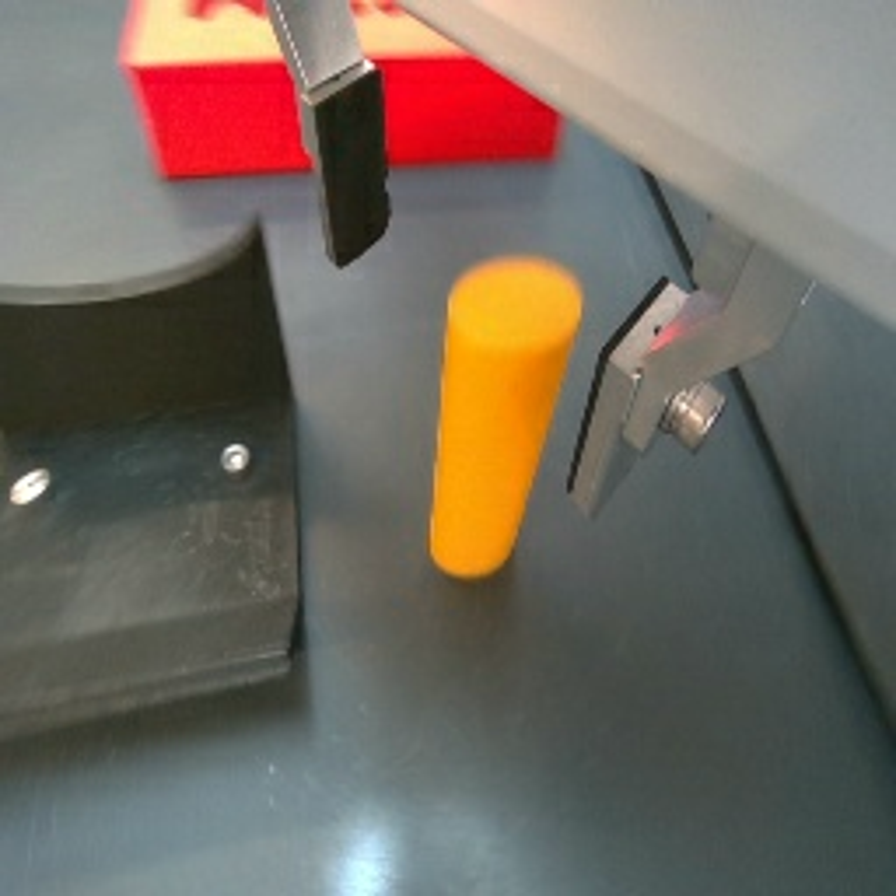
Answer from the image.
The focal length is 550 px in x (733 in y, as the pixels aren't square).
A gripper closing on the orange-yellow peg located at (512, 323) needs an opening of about 3 centimetres.
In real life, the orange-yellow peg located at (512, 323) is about 10 centimetres long.
